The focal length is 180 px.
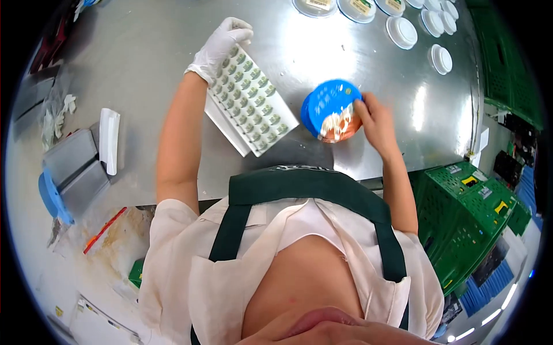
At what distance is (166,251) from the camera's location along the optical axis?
161 mm

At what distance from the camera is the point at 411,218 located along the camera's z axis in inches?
11.07

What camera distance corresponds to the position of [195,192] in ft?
1.021

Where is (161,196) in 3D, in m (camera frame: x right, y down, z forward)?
(-0.190, 0.035, 0.244)

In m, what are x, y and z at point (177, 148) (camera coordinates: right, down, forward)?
(-0.156, -0.041, 0.244)

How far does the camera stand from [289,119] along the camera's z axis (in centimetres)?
28.7

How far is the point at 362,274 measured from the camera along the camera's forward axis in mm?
145

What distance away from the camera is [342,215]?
223 millimetres

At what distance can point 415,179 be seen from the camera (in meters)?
0.582

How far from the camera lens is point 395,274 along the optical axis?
151 mm

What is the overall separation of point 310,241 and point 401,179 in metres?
0.233

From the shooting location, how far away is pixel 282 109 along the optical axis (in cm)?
28.3

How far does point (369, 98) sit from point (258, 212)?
277mm

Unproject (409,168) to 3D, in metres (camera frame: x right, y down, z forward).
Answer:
(0.463, -0.022, 0.498)
